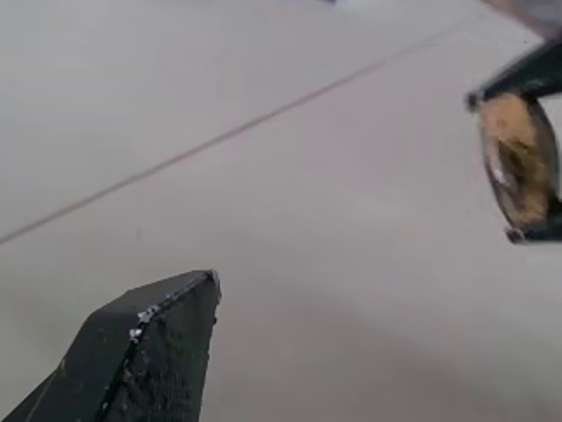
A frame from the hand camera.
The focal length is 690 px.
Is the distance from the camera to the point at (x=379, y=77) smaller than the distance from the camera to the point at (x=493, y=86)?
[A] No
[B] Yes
A
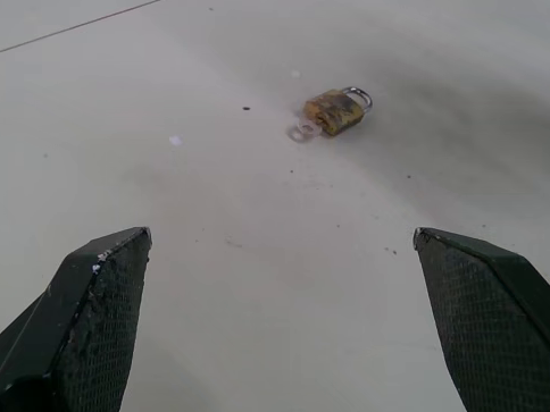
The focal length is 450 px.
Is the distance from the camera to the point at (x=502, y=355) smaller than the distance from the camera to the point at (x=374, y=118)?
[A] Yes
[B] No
A
